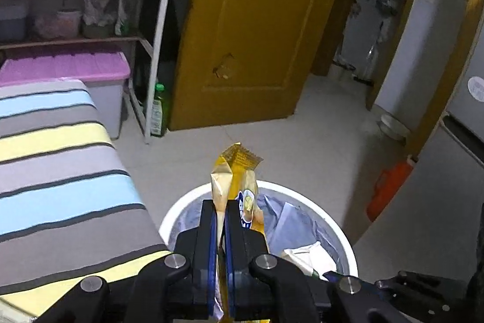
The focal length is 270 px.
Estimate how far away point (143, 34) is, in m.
1.09
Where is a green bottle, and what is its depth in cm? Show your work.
Position in the image: (160, 104)
Opposite edges: (157, 136), (163, 84)
Size in pixels = √((163 - 157)² + (136 - 84)²) = 52 px
Physical size ≈ 23.1 cm
Depth = focal length · physical size / size in pixels = 270 · 23.1 / 52 = 119.9 cm
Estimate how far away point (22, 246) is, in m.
0.17
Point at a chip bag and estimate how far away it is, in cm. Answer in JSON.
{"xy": [234, 181], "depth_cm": 13.0}
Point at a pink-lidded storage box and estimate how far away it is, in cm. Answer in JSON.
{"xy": [105, 72], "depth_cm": 90.0}
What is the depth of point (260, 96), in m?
1.40
